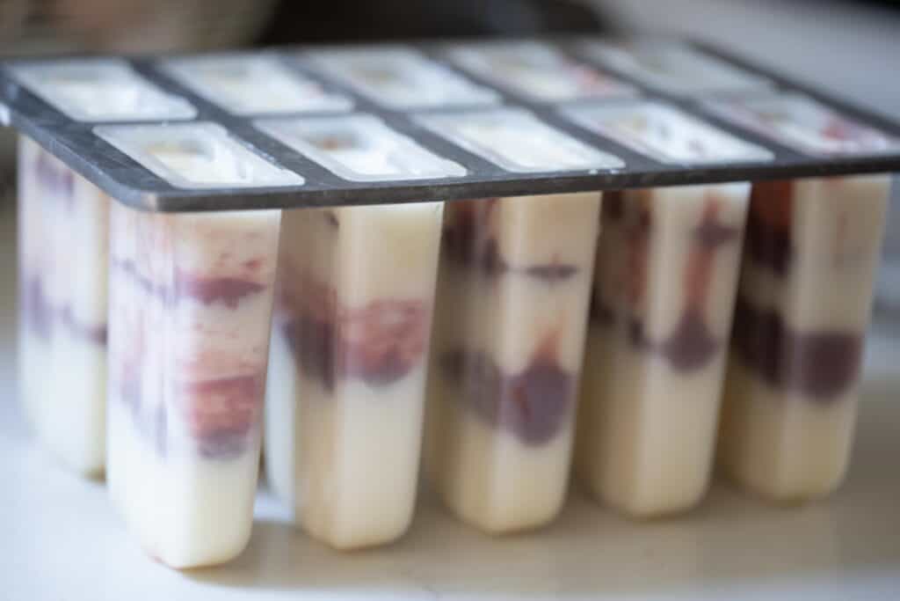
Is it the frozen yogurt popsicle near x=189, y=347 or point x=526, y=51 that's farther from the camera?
The farther one is point x=526, y=51.
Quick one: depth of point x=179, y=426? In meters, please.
Close to 0.610 meters.
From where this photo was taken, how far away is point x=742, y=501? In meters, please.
Looks like 0.688 meters.
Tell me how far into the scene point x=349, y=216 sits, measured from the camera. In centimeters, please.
About 60.7 centimeters.
